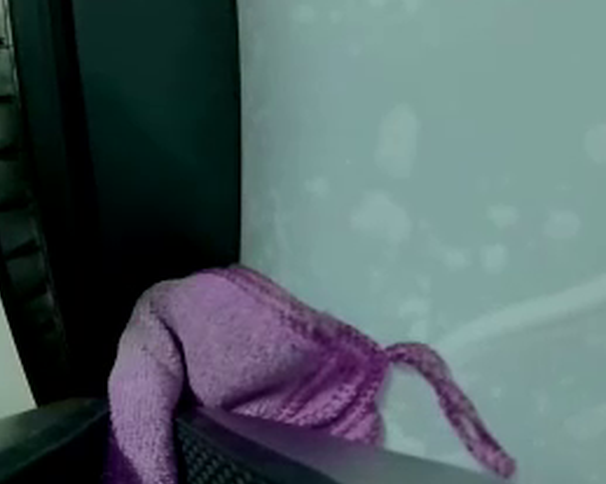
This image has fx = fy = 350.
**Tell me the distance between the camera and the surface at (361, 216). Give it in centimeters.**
8.4cm.

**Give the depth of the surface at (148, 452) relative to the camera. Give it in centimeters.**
8.7cm.

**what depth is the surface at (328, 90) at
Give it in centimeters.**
8.0cm.

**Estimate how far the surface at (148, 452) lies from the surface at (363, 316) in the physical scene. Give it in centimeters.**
7.1cm.

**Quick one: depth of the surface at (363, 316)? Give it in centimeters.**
9.7cm.

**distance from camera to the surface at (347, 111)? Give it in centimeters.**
7.9cm.

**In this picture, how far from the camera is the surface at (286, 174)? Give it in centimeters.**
9.5cm.

